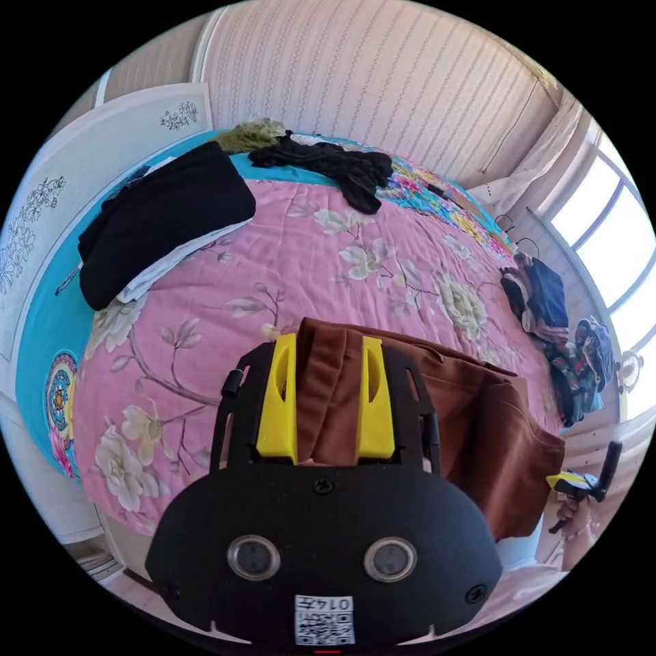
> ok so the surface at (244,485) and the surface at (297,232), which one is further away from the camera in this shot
In terms of distance to the camera, between the surface at (244,485) and the surface at (297,232) the larger belongs to the surface at (297,232).
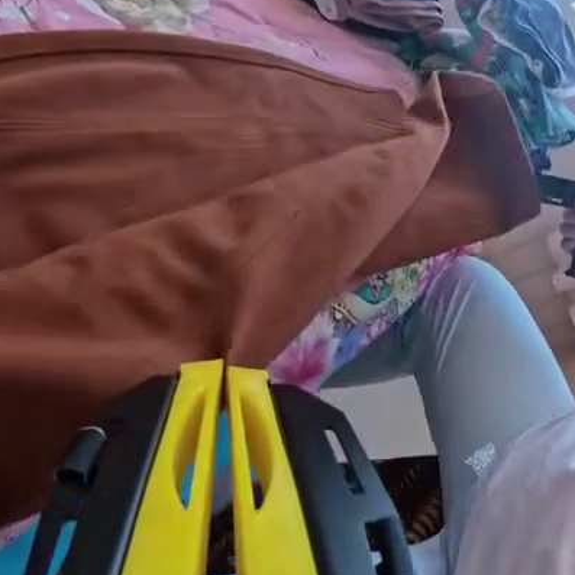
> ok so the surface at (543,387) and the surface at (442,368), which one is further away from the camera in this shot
In terms of distance to the camera, between the surface at (543,387) and the surface at (442,368) the larger belongs to the surface at (442,368).
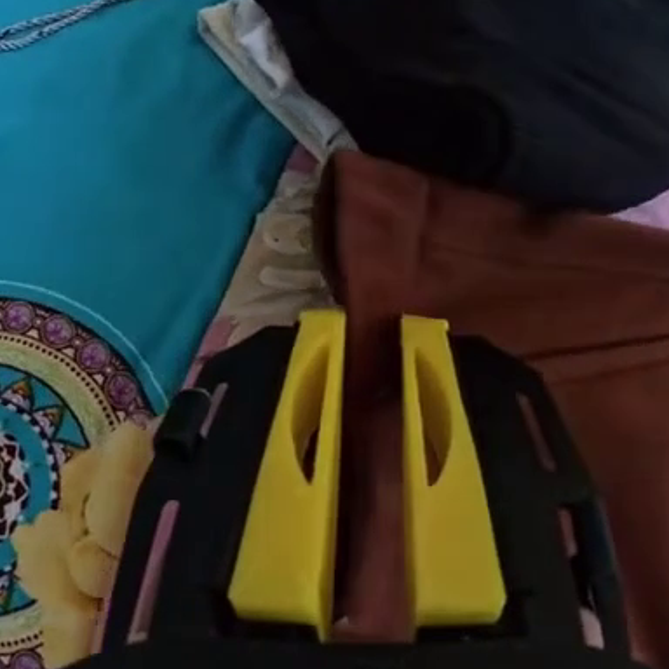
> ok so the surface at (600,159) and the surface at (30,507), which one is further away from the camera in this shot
In terms of distance to the camera, between the surface at (600,159) and the surface at (30,507) the larger belongs to the surface at (600,159).
